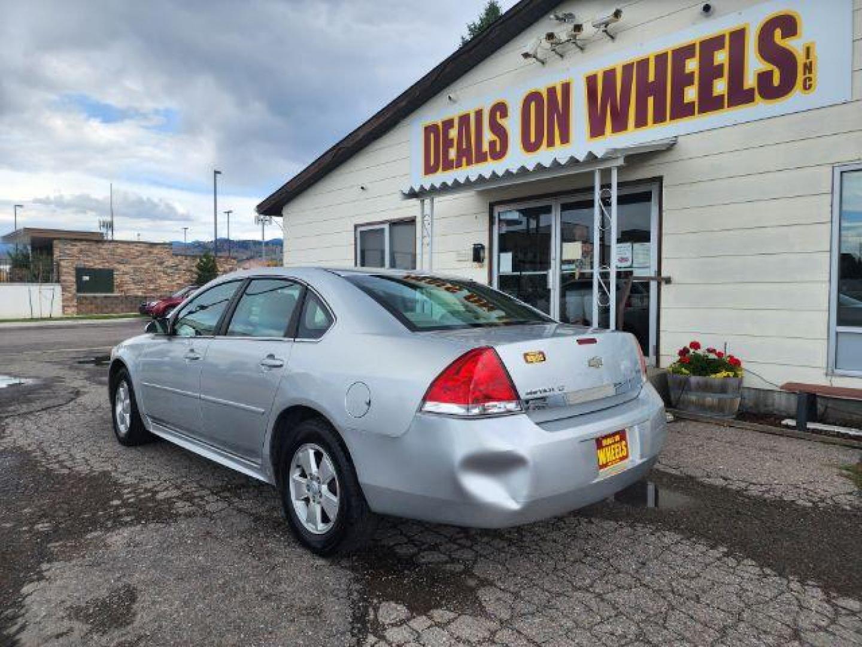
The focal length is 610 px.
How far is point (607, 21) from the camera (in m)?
7.070
